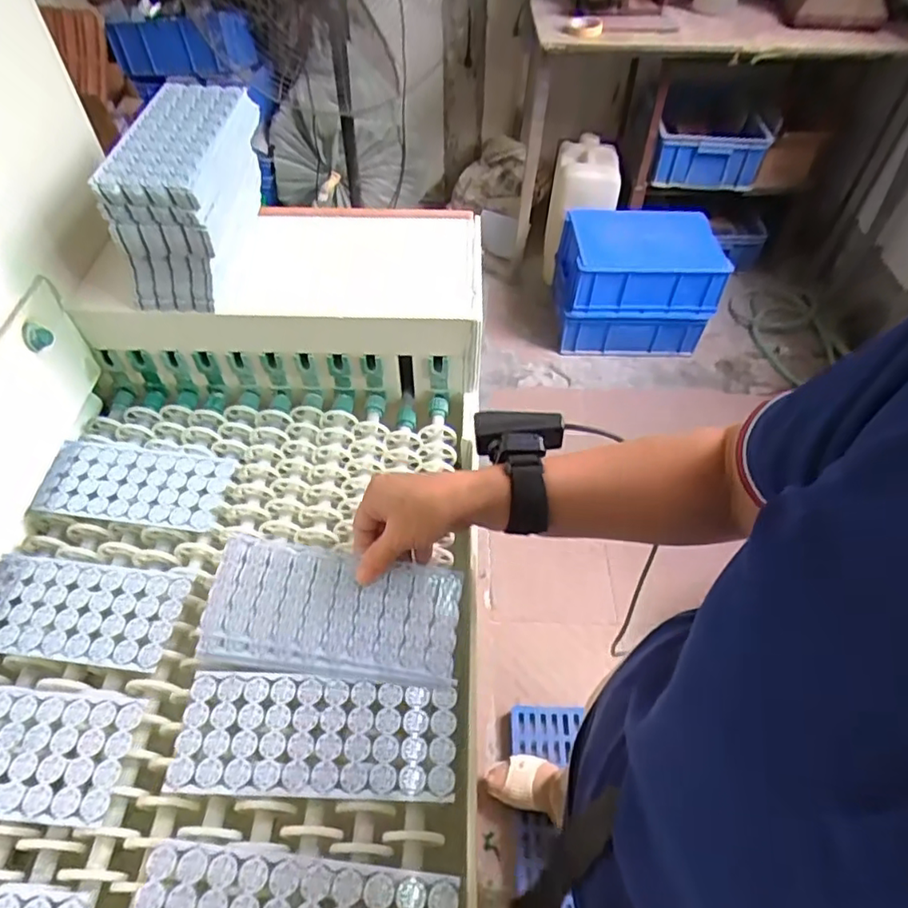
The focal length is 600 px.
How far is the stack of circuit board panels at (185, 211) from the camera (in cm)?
61.3
